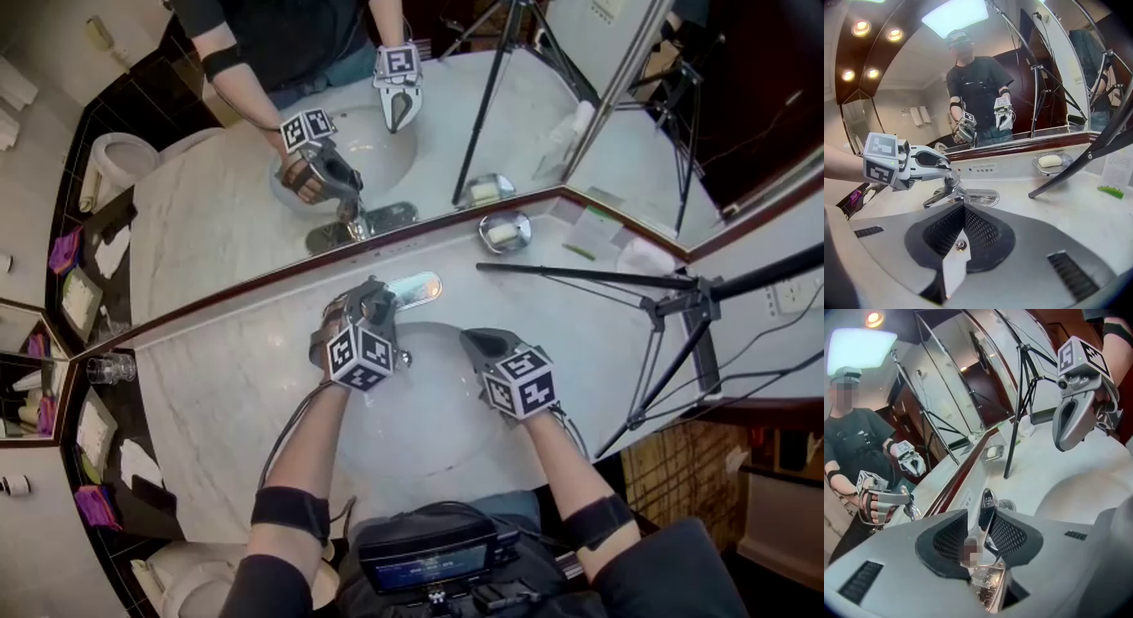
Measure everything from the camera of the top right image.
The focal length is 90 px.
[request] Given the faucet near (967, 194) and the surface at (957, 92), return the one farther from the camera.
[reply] The surface at (957, 92)
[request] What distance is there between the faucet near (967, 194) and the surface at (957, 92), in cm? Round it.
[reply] 80 centimeters
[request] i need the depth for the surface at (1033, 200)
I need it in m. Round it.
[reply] 0.22 meters
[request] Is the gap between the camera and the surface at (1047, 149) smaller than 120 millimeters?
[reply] No
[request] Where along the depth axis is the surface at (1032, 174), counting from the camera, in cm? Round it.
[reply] 29 centimeters
